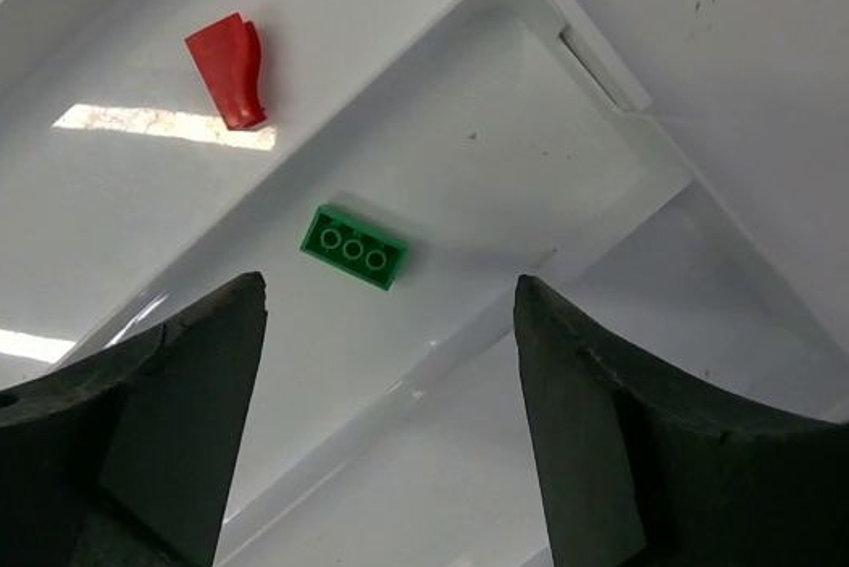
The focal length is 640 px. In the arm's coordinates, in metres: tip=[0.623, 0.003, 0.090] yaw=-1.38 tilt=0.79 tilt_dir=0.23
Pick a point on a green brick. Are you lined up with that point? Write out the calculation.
Green brick: at (352, 246)
Spot straight below the gripper: (402, 252)
Error right in the picture ≈ -0.016 m
Error up in the picture ≈ 0.002 m
Picture right, in the arm's axes = (cos(yaw), sin(yaw)) = (cos(-1.38), sin(-1.38)) = (0.190, -0.982)
Picture up, in the arm's axes = (-sin(yaw), cos(yaw)) = (0.982, 0.190)
Move = error right × picture right + error up × picture up = -0.016 × (0.190, -0.982) + 0.002 × (0.982, 0.190) = (-0.001, 0.016) m
Target = tip + move = (0.623, 0.003) + (-0.001, 0.016) = (0.622, 0.019) m
Length of the move = √((-0.001)² + 0.016²) = 0.016 m
Lined up (within 0.02 m)? 0.016 < 0.02, so yes
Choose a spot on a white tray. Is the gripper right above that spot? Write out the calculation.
White tray: at (44, 197)
Spot straight below the gripper: (402, 252)
Error right in the picture ≈ -0.124 m
Error up in the picture ≈ 0.018 m
Picture right, in the arm's axes = (cos(yaw), sin(yaw)) = (cos(-1.38), sin(-1.38)) = (0.190, -0.982)
Picture up, in the arm's axes = (-sin(yaw), cos(yaw)) = (0.982, 0.190)
Move = error right × picture right + error up × picture up = -0.124 × (0.190, -0.982) + 0.018 × (0.982, 0.190) = (-0.006, 0.125) m
Target = tip + move = (0.623, 0.003) + (-0.006, 0.125) = (0.617, 0.128) m
Length of the move = √((-0.006)² + 0.125²) = 0.125 m
Lined up (within 0.02 m)? 0.125 ≥ 0.02, so no
